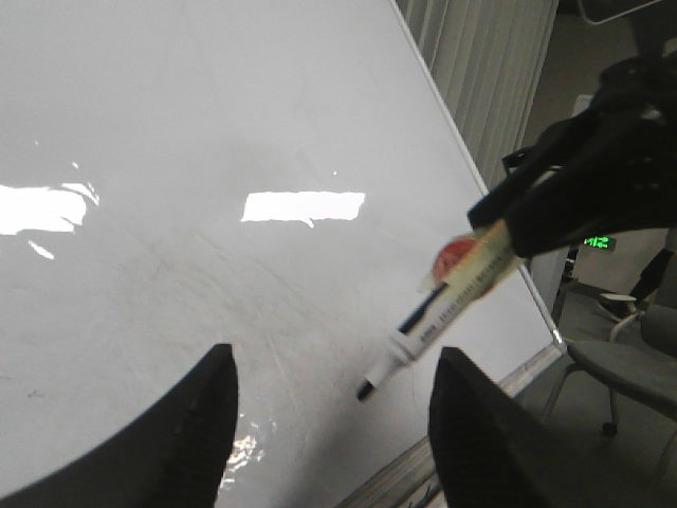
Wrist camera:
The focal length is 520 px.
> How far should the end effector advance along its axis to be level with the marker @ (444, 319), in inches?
3.4
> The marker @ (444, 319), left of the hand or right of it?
right
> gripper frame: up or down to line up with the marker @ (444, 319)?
down
